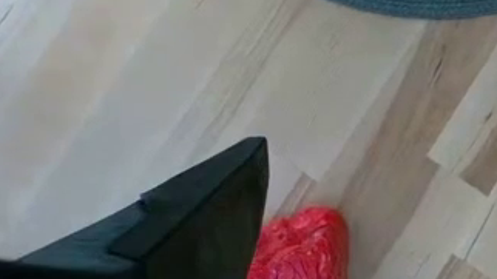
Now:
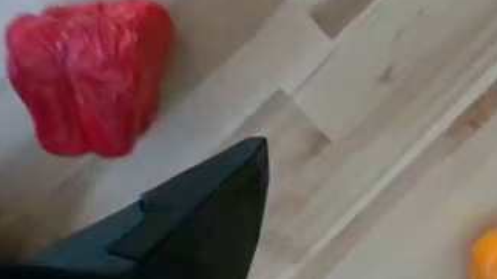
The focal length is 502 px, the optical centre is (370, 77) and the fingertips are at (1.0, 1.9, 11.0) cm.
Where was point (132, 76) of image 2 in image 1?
out of view
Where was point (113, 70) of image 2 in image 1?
out of view
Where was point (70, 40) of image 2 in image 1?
[279, 275]
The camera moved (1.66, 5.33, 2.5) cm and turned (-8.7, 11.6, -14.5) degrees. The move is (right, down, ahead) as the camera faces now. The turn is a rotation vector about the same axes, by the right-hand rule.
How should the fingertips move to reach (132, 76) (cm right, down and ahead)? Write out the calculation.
Match in image 1: out of view, so can't triangulate
Depth by eye ≈ 21.3 cm
Right of the camera = (x - centre x) · depth / focal length = (132 - 370) · 21.3 / 502 = -10.1 cm
Down from the camera = (y - centre y) · depth / focal length = (76 - 77) · 21.3 / 502 = 0.0 cm
Offset = (right, down, depth) - fingertips = (-10.1, 0.0, 21.3) - (1.0, 1.9, 11.0) = (-11.1, -1.9, 10.3) cm
Between the fingers? no
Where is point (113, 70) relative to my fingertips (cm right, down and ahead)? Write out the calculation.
Match in image 1: out of view, so can't triangulate
Depth by eye ≈ 20.9 cm
Right of the camera = (x - centre x) · depth / focal length = (113 - 370) · 20.9 / 502 = -10.7 cm
Down from the camera = (y - centre y) · depth / focal length = (70 - 77) · 20.9 / 502 = -0.3 cm
Offset = (right, down, depth) - fingertips = (-10.7, -0.3, 20.9) - (1.0, 1.9, 11.0) = (-11.7, -2.2, 9.9) cm
Between the fingers? no
